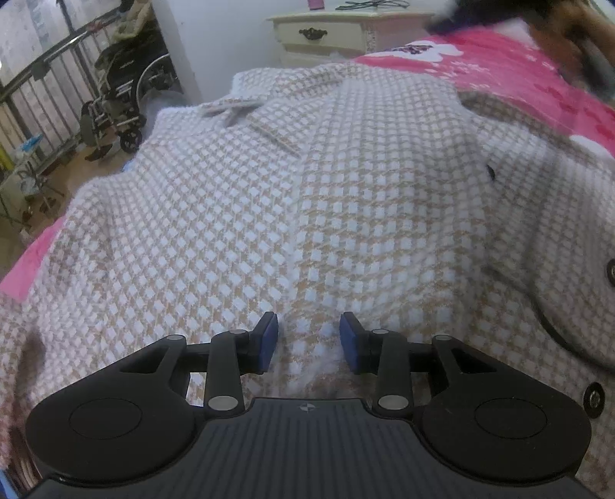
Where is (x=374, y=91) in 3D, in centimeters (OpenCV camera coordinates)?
(7.7, -19.0, 28.3)

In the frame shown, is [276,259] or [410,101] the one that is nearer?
[276,259]

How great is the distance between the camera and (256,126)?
0.871ft

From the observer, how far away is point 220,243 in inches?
7.83

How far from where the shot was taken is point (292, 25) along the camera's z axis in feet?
2.703

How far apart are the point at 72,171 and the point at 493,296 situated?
2465mm

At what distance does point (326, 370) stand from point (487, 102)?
1.081 ft

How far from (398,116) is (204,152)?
0.192 metres

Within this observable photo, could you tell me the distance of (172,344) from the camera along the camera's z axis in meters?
0.086

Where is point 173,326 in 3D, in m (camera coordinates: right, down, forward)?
(-0.085, 0.043, 0.167)

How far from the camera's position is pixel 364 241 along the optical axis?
0.573ft

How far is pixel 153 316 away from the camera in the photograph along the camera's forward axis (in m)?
0.172

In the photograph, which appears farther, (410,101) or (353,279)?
(410,101)

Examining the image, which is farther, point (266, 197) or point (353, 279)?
point (266, 197)

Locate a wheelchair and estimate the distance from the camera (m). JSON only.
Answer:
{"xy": [115, 87], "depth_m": 1.112}

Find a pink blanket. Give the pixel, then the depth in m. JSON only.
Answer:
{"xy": [512, 65], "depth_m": 0.396}

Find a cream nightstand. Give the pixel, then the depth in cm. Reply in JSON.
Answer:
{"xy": [346, 34], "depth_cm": 70.8}

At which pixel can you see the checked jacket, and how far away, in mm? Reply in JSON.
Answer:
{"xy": [308, 200], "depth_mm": 195}

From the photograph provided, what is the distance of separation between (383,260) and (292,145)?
142 millimetres

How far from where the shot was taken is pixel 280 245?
192 mm

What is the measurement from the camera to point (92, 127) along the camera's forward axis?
1.220 meters
